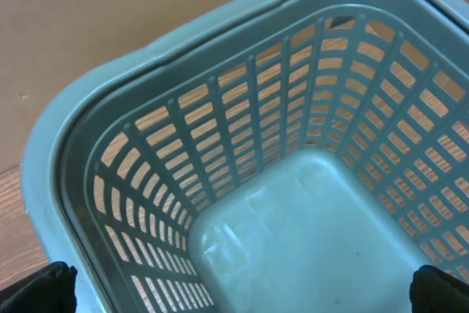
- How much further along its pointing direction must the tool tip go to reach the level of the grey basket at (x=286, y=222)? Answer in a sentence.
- The gripper's remaining advance to be level with the grey basket at (x=286, y=222) is 11.0 inches.
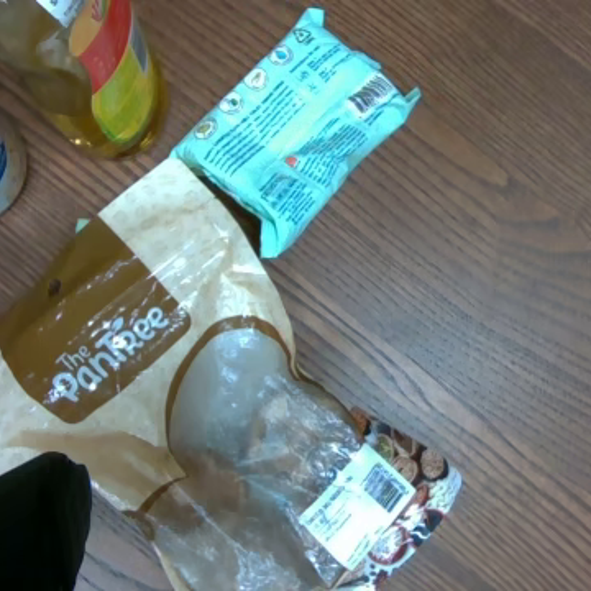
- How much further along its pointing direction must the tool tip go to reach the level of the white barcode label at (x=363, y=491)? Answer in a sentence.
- The gripper's remaining advance to be level with the white barcode label at (x=363, y=491) is 4.6 inches.
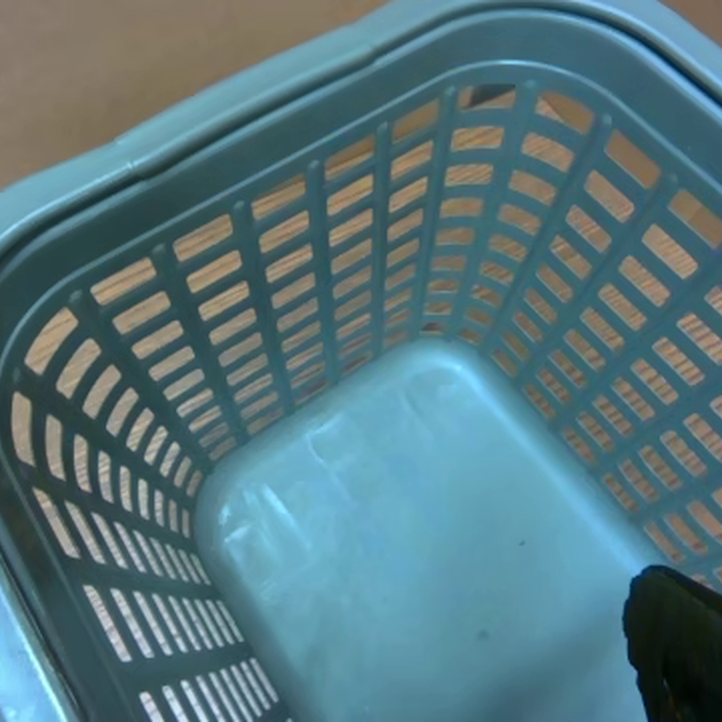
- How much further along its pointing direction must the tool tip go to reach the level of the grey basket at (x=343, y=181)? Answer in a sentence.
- The gripper's remaining advance to be level with the grey basket at (x=343, y=181) is 7.6 inches.
